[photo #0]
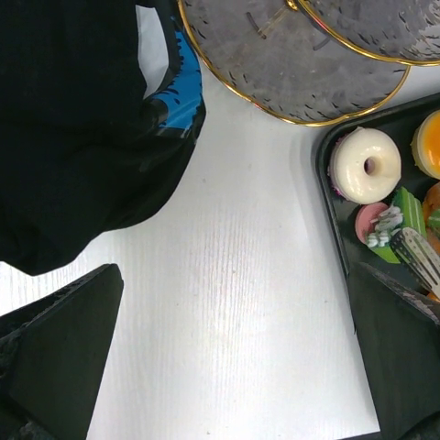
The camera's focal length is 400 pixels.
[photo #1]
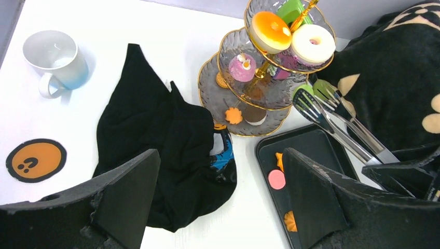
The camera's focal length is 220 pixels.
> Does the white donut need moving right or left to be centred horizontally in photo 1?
Left.
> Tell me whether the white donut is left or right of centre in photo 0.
Right.
